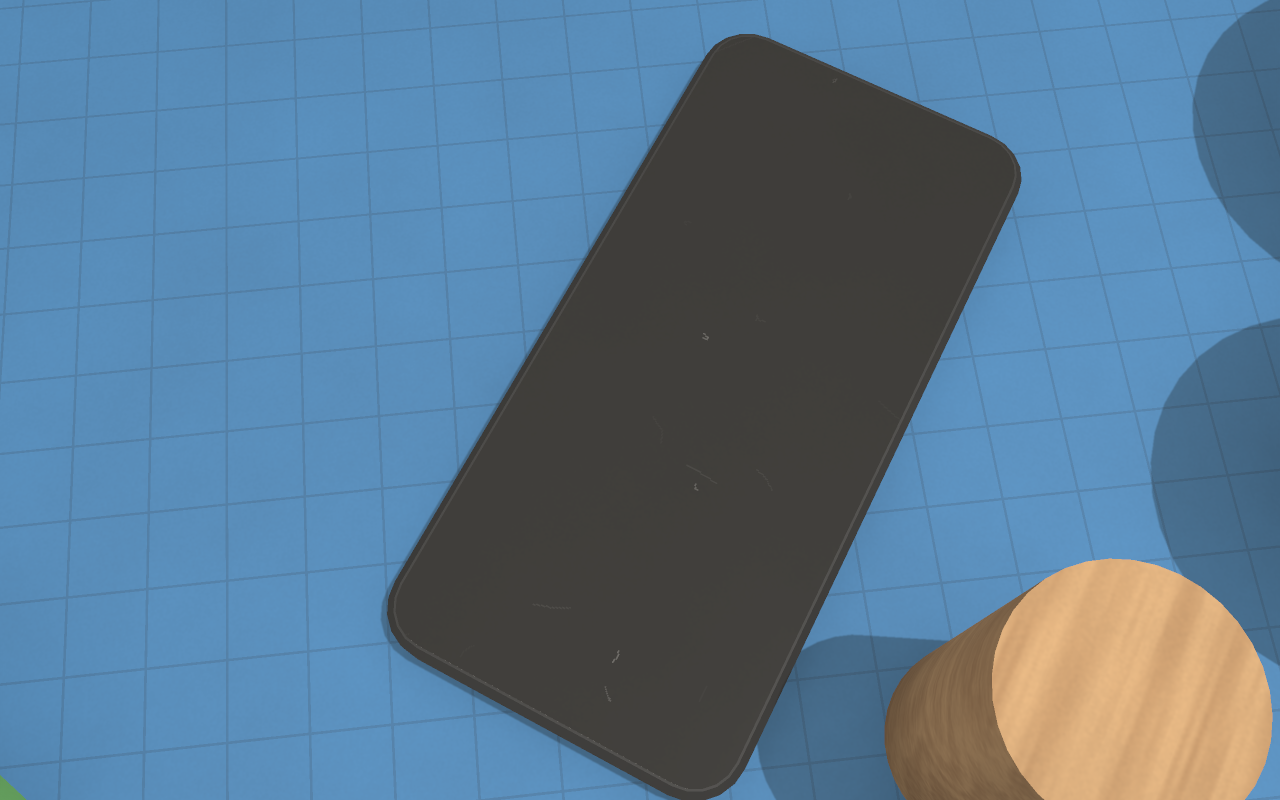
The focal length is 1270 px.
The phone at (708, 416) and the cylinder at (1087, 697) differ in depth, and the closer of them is the cylinder.
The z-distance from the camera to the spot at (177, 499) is 26cm.
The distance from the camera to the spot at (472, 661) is 24cm.
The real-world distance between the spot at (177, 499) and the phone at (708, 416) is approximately 11cm.
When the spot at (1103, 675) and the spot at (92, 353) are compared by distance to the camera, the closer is the spot at (1103, 675).
